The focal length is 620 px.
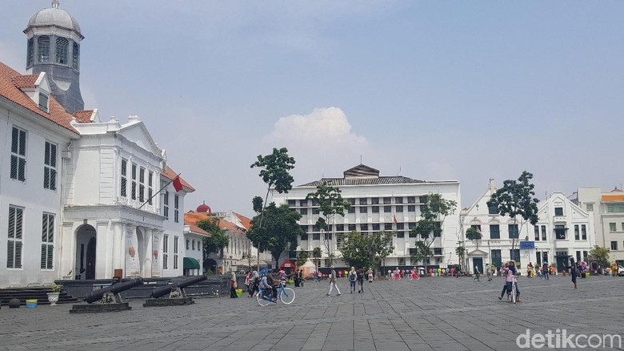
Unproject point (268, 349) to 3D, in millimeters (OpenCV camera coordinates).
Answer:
(-863, 3443, 12172)

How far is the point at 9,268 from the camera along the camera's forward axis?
31266 mm

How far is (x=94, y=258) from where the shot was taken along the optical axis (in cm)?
4206

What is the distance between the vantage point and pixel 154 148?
155ft

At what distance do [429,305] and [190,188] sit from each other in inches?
1583

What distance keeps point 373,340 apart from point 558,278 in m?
55.4

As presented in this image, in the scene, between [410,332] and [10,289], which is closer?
[410,332]

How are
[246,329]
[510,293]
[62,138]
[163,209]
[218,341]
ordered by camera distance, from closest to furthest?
[218,341], [246,329], [510,293], [62,138], [163,209]

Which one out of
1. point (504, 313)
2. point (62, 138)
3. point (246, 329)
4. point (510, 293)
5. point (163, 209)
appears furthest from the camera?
point (163, 209)

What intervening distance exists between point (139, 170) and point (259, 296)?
20120 mm

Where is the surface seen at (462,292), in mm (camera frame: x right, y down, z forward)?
(8886, 6906, 36250)

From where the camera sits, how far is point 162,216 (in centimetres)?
4791

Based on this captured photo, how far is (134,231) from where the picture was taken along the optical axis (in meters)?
41.0

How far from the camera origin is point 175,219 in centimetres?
5691

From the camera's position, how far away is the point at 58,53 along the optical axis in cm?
4491

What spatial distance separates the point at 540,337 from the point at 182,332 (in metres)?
8.80

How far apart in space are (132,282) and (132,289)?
28.8 ft

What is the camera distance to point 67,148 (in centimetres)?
3844

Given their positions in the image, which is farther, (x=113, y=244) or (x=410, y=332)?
(x=113, y=244)

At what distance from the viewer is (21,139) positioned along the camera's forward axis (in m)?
33.0

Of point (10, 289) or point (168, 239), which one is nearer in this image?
point (10, 289)

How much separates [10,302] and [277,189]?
48500mm

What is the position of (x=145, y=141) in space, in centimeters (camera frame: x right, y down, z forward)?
(-1228, -250, 4528)
